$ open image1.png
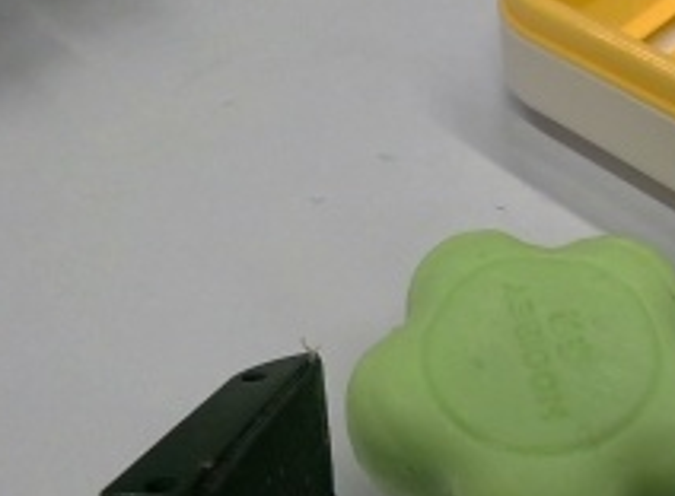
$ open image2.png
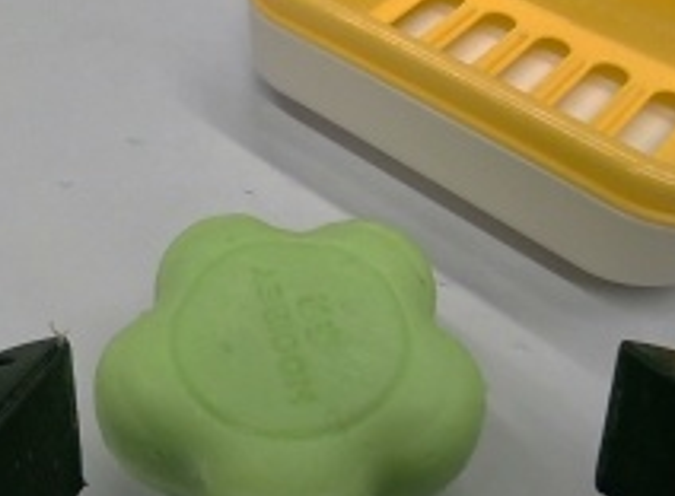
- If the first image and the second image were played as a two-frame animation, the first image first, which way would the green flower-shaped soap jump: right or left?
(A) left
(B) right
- (A) left
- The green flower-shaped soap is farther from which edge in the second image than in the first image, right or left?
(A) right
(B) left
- (A) right
